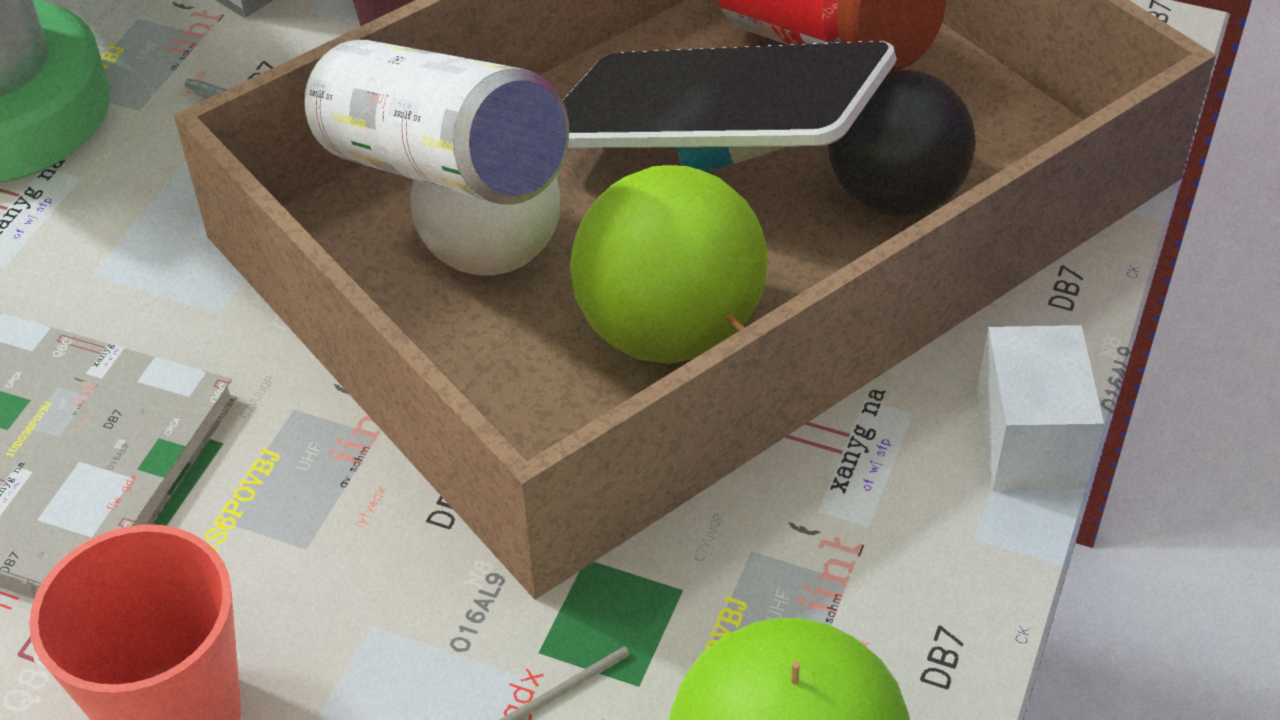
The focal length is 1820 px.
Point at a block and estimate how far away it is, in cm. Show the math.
Pixel: (1038, 408)
Edge pixels: (1038, 326), (1041, 489)
Apparent size = sqrt((1041 - 1038)^2 + (489 - 326)^2) = 163 px
Physical size: about 6.6 cm
Depth = focal length * physical size / apparent size = 1820 * 6.6 / 163 = 73.7 cm
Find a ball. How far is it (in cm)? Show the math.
Pixel: (906, 146)
Edge pixels: (861, 204), (955, 92)
Apparent size = sqrt((955 - 861)^2 + (204 - 92)^2) = 146 px
Physical size: about 6.4 cm
Depth = focal length * physical size / apparent size = 1820 * 6.4 / 146 = 79.8 cm
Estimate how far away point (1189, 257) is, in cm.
203.3
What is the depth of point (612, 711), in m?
0.681
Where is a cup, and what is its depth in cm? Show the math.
Pixel: (141, 627)
Edge pixels: (29, 622), (233, 622)
Apparent size = 233 - 29 = 204 px
Physical size: about 7.0 cm
Depth = focal length * physical size / apparent size = 1820 * 7.0 / 204 = 62.5 cm
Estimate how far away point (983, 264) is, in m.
0.787
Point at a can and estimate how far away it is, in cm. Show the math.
Pixel: (439, 119)
Edge pixels: (423, 181), (449, 55)
Apparent size = sqrt((449 - 423)^2 + (181 - 55)^2) = 129 px
Physical size: about 5.1 cm
Depth = focal length * physical size / apparent size = 1820 * 5.1 / 129 = 72.0 cm
